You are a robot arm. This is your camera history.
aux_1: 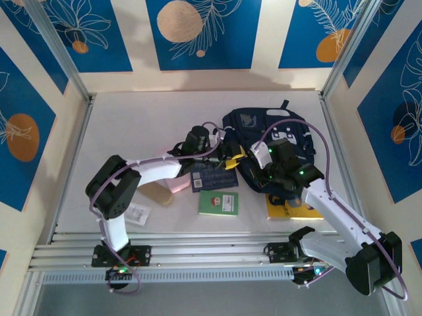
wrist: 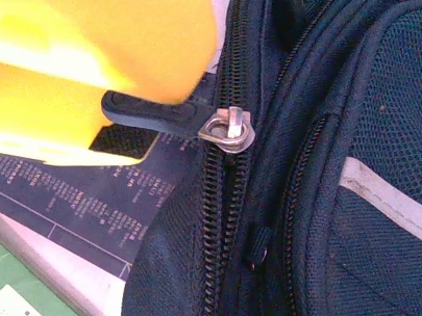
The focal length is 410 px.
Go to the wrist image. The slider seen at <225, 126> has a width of 1.1 centimeters.
